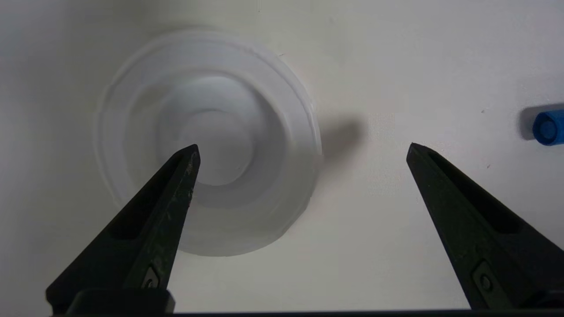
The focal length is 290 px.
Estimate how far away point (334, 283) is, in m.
0.181
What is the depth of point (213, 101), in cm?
16.0
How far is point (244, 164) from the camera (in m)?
0.167
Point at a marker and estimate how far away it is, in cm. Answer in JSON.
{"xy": [547, 128], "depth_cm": 14.2}
